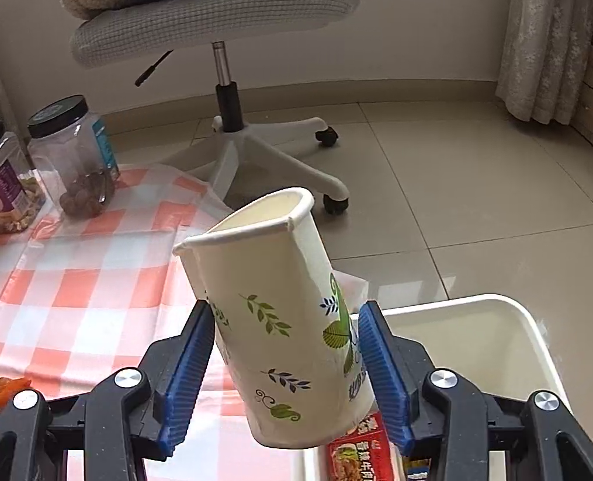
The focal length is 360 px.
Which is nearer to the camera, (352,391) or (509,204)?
(352,391)

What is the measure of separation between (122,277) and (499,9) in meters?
1.461

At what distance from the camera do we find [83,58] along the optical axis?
40.3cm

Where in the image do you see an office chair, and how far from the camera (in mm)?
(225, 10), 406 mm

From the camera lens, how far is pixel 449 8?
100.9cm

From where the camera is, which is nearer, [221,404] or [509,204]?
[221,404]

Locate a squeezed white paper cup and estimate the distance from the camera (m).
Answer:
(283, 326), 0.106 m

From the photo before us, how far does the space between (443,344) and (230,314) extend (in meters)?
0.293

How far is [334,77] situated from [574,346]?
44.34 inches

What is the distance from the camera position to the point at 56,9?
87.1 cm

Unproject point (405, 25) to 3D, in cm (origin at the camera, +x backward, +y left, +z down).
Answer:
(-106.7, -38.9, -75.1)

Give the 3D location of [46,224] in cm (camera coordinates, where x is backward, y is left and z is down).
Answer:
(-44.6, 37.4, -1.9)

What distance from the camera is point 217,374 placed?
0.286 meters

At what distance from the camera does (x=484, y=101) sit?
1.238 m

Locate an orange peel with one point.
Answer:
(0, 390)

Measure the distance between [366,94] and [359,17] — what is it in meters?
0.297

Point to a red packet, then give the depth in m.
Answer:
(362, 466), 0.357 m

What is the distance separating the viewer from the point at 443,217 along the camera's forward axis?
2.593 ft

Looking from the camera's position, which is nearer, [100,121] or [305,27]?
[100,121]

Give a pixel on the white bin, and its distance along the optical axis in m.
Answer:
(523, 343), 0.287 m

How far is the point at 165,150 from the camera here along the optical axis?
1.125m

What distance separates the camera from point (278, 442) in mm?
114
